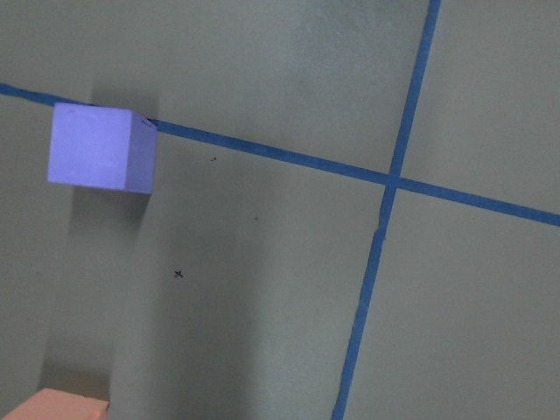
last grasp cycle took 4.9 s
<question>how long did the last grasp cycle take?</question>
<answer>4.9 s</answer>
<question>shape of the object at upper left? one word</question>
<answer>Cube</answer>
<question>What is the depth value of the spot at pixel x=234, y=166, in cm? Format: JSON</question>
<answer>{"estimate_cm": 36.1}</answer>
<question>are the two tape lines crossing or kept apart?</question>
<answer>They cross each other on the right side of the view.</answer>
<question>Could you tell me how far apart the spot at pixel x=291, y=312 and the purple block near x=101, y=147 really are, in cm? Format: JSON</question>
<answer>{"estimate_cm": 20.7}</answer>
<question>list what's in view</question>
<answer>A purple block, part of an orange-pink object at the bottom left corner, and blue lines on a grey surface.</answer>
